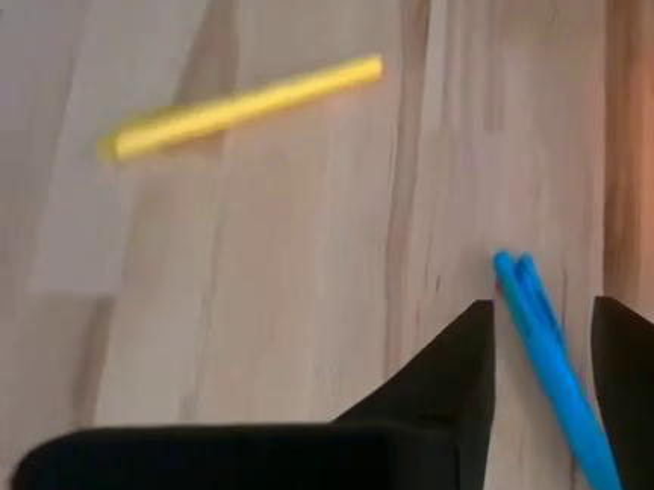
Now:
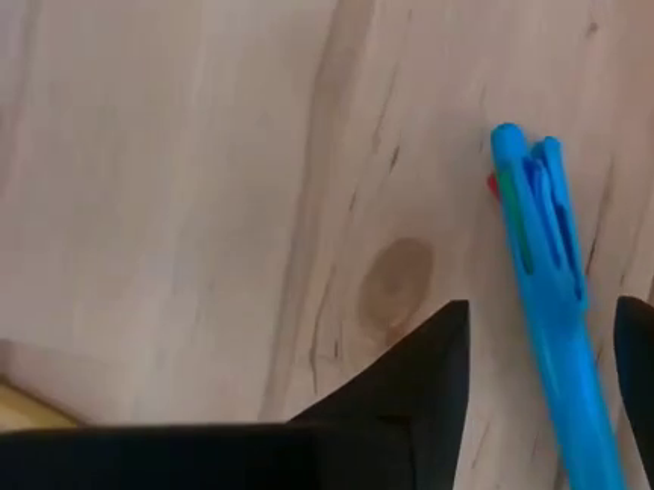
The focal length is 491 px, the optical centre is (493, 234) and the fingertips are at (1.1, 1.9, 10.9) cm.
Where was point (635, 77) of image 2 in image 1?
[567, 212]
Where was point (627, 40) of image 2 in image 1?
[558, 193]
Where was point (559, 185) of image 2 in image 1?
[536, 280]
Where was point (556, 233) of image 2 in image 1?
[539, 307]
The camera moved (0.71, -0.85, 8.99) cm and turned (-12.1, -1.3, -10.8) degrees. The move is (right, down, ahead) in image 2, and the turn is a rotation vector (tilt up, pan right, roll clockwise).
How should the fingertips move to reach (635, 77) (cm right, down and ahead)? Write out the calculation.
Same point in image 1: (567, 212)
Lens distortion: small
With the camera's turn undone = (567, 212) rotated by (12.1, 1.3, 10.8) degrees = (594, 122)
Disparity in y = 122 - 77 = 45 px
Pixels from centre = 122 - 234 = -112 px
Depth = (focal length * move down - pixels from centre * move ahead) / disparity = (491 * (-0.85) - (-112) * 8.99) / 45 = (-417.35 - (-1006.88)) / 45 = 589.53 / 45 = 13.1 cm
Right of the camera = (x - centre x) * depth / focal length = (635 - 493) * 13.1 / 491 = 3.8 cm
Down from the camera = (y - centre y) * depth / focal length = (77 - 234) * 13.1 / 491 = -4.2 cm
From the fingertips = (right, down, depth) - fingertips = (3.8, -4.2, 13.1) - (1.1, 1.9, 10.9) = (2.7, -6.1, 2.2) cm
Would closing now pinch that exact spot? no
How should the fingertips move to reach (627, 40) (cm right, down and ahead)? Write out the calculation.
Same point in image 1: (558, 193)
Lens distortion: small
With the camera's turn undone = (558, 193) rotated by (12.1, 1.3, 10.8) degrees = (589, 100)
Disparity in y = 100 - 40 = 60 px
Pixels from centre = 100 - 234 = -134 px
Depth = (focal length * move down - pixels from centre * move ahead) / disparity = (491 * (-0.85) - (-134) * 8.99) / 60 = (-417.35 - (-1204.66)) / 60 = 787.31 / 60 = 13.1 cm
Right of the camera = (x - centre x) * depth / focal length = (627 - 493) * 13.1 / 491 = 3.6 cm
Down from the camera = (y - centre y) * depth / focal length = (40 - 234) * 13.1 / 491 = -5.2 cm
From the fingertips = (right, down, depth) - fingertips = (3.6, -5.2, 13.1) - (1.1, 1.9, 10.9) = (2.5, -7.1, 2.2) cm
Would closing now pinch that exact spot? no
